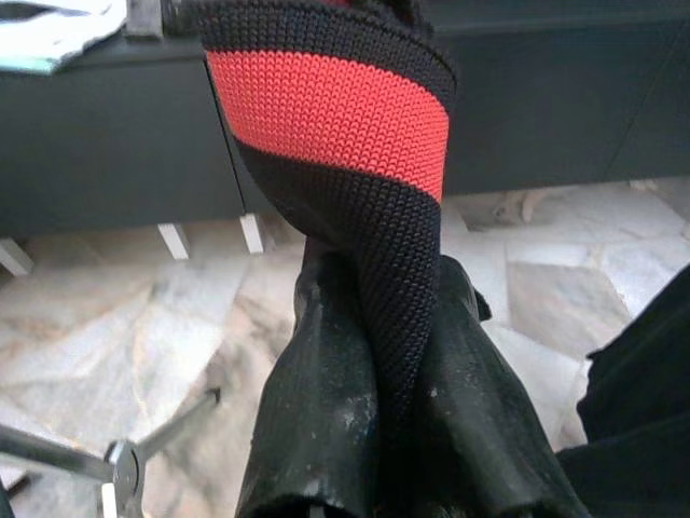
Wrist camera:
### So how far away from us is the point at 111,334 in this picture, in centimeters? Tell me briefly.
Looking through the camera, the point at 111,334 is about 91.3 centimeters away.

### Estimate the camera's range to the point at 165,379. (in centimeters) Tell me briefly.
The distance from the camera to the point at 165,379 is 84.5 centimeters.

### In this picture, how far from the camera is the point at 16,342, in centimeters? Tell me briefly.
Measured from the camera, the point at 16,342 is 90.5 centimeters away.

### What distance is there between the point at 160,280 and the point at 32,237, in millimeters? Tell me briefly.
The 3D distance between the point at 160,280 and the point at 32,237 comes to 374 millimeters.

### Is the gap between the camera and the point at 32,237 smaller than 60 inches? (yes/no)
yes

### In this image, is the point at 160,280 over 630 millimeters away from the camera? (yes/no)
yes

